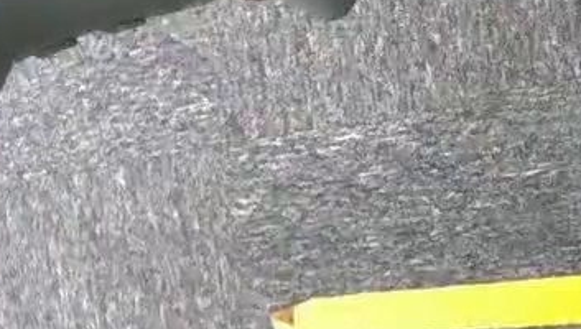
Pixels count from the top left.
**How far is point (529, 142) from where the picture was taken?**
roughly 65.2 cm

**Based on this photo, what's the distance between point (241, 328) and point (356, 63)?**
roughly 33.7 cm

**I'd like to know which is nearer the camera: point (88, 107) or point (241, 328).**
point (241, 328)

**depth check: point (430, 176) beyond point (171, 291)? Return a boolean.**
false

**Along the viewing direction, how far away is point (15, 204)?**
roughly 108.8 cm

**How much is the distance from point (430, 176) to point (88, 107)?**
roughly 50.9 cm

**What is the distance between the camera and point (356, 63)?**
roughly 76.5 cm

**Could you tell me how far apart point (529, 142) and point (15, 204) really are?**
roughly 75.2 cm

